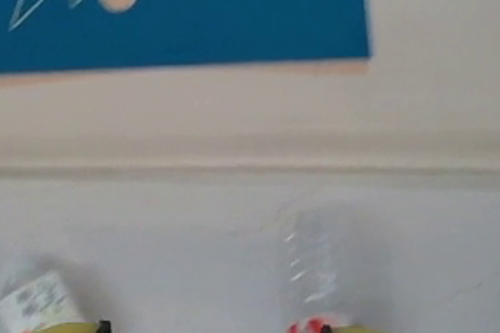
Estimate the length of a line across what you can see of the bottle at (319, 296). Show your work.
True size ≈ 4.7 cm
Edges: (285, 297), (347, 296)
Apparent size = √((347 − 285)² + (297 − 296)²) = 62 px
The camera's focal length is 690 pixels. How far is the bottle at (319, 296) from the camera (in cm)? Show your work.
Distance = focal length × true size / apparent size = 690 × 4.7 / 62 = 52.3 cm
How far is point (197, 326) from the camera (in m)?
0.599
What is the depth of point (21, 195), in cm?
78.7
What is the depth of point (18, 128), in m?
0.802
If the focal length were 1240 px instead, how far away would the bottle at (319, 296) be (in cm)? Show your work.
Distance = focal length × true size / apparent size = 1240 × 4.7 / 62 = 94.0 cm
